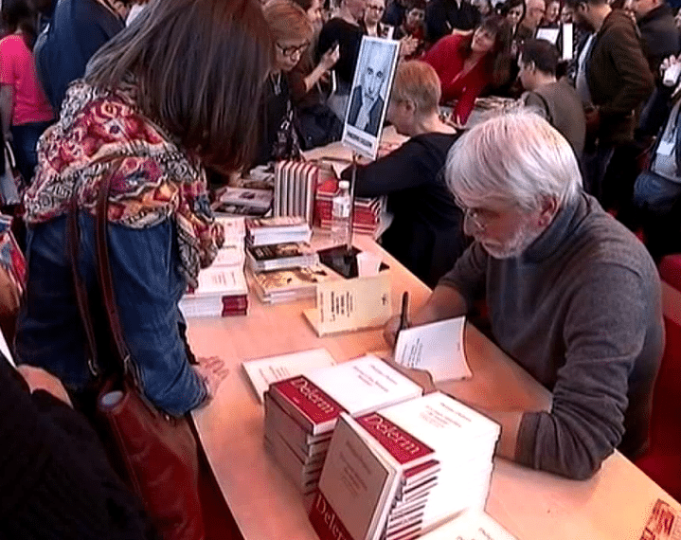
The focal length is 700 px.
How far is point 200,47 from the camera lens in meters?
1.04

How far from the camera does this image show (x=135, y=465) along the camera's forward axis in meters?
1.05

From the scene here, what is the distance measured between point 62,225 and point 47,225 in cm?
3

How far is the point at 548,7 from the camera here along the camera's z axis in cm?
579

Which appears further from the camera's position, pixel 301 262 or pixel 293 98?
pixel 293 98

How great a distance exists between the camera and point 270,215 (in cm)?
221

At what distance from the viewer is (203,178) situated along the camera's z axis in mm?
1138

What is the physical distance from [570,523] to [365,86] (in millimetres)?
1388

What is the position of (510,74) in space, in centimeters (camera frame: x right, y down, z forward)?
(110, -127, 453)

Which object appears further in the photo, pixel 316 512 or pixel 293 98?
pixel 293 98

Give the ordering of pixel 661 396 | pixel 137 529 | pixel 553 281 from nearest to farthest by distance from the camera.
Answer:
pixel 137 529 → pixel 553 281 → pixel 661 396

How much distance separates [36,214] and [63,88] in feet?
5.37

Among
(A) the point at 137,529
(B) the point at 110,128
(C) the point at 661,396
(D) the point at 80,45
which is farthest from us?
(D) the point at 80,45

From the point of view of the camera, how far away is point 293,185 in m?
2.18

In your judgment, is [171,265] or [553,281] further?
[553,281]

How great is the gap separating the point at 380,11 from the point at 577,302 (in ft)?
11.8

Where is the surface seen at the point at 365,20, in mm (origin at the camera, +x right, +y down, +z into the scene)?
(152, -1537, 4285)

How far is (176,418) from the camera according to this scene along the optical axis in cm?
119

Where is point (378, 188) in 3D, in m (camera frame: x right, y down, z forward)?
(0.13, -0.28, 2.37)

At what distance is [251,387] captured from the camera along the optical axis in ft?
4.54

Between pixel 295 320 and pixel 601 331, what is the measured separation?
716 millimetres

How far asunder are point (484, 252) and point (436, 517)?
3.00ft

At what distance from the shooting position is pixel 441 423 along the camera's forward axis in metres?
0.96
